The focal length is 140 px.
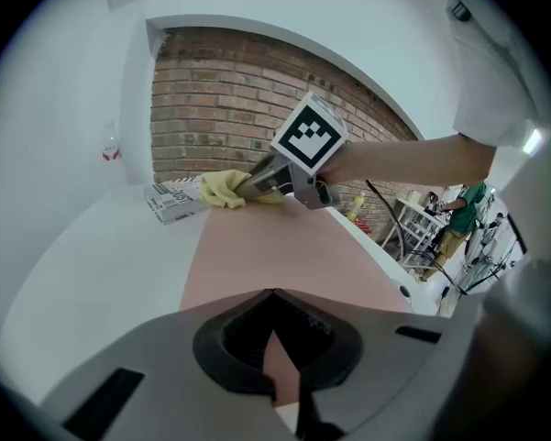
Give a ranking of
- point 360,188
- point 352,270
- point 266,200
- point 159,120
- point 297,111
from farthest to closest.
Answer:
1. point 360,188
2. point 159,120
3. point 266,200
4. point 352,270
5. point 297,111

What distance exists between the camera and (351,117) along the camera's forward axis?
684 mm

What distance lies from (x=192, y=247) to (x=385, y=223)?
196.2 centimetres

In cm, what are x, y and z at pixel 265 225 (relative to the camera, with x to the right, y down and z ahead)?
(-1.4, 0.7, 19.7)

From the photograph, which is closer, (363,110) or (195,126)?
(195,126)

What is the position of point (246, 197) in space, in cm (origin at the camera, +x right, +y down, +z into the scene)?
(-5.2, -4.1, 23.9)

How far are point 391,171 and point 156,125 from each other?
800mm

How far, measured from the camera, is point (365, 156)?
0.501ft

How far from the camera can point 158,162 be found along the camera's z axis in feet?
1.630

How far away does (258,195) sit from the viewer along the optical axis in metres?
0.229

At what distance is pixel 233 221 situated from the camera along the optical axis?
0.628 feet

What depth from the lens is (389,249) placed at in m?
1.656

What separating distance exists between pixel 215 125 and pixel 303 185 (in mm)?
588

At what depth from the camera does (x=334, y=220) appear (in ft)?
0.821

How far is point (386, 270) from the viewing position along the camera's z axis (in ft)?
0.801

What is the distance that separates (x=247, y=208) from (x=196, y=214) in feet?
0.475

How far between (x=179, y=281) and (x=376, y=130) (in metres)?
1.293

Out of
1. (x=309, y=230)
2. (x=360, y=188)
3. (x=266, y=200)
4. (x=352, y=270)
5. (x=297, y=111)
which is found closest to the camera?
(x=297, y=111)

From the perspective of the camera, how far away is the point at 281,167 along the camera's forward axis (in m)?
0.177

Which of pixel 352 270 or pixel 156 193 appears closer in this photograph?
pixel 352 270

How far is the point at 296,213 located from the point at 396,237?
2.518 m

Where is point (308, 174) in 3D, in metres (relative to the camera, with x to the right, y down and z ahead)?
(0.042, -0.059, 0.170)
